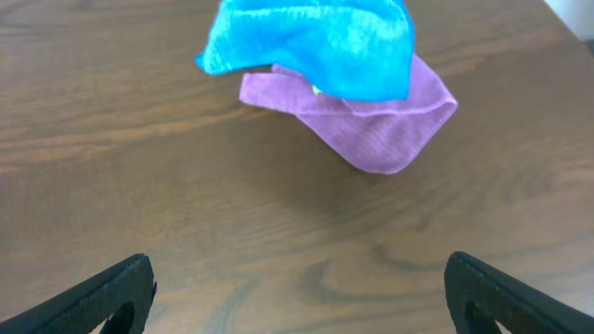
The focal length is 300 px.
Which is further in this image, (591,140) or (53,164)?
(591,140)

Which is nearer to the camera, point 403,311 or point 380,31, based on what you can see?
point 403,311

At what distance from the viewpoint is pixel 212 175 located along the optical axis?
1.080 feet

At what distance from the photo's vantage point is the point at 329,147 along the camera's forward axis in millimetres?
349

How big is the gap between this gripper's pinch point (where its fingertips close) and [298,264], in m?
0.21

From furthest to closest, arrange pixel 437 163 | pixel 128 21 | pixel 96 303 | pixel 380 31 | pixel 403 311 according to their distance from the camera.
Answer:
1. pixel 128 21
2. pixel 437 163
3. pixel 380 31
4. pixel 403 311
5. pixel 96 303

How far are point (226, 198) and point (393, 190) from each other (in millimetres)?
180

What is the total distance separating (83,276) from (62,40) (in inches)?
12.30

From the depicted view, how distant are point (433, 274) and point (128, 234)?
308 millimetres

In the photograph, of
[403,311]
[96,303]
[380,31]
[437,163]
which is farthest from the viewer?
[437,163]

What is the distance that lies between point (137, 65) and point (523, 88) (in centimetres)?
50.5

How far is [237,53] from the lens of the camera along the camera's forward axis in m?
0.36

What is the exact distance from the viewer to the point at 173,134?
0.35 metres

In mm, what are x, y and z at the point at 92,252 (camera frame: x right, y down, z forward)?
(-198, 86, 293)

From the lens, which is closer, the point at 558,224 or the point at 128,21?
the point at 558,224

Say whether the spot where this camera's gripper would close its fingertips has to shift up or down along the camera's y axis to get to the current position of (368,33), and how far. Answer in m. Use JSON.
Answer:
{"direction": "up", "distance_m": 0.172}

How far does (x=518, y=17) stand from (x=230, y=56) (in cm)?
43.1

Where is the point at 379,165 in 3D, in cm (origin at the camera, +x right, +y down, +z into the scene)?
(9.5, 0.0, 33.9)

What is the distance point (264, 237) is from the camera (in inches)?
12.03

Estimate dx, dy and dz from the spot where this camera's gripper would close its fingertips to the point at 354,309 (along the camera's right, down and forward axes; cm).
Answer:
(5.6, 10.0, 18.7)

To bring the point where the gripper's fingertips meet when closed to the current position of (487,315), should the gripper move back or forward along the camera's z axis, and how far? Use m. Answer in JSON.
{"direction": "back", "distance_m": 0.020}

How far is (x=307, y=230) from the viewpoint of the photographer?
0.31 meters

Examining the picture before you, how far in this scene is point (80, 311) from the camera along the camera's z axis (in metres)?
0.07

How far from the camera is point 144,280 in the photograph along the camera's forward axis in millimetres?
92

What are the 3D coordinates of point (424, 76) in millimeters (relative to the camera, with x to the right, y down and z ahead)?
(161, -110, 370)

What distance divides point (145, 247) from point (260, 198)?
12.3cm

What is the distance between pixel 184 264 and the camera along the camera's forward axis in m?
0.29
